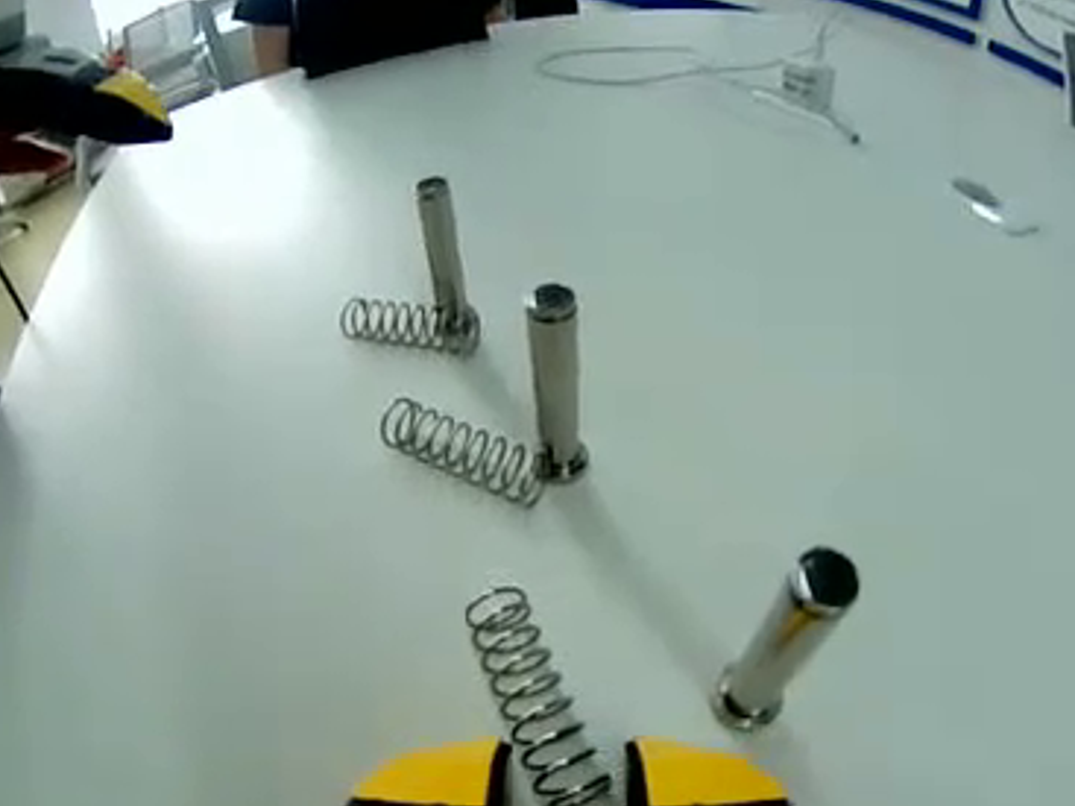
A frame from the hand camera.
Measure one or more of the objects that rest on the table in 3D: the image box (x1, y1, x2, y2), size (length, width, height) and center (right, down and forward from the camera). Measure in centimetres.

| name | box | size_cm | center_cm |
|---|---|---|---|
| silver metal pin | [712, 548, 858, 733] | [1.2, 1.1, 5.8] | [4.4, 4.8, 10.1] |
| silver metal pin | [527, 284, 589, 481] | [1.1, 1.1, 5.8] | [0.5, -0.1, 15.6] |

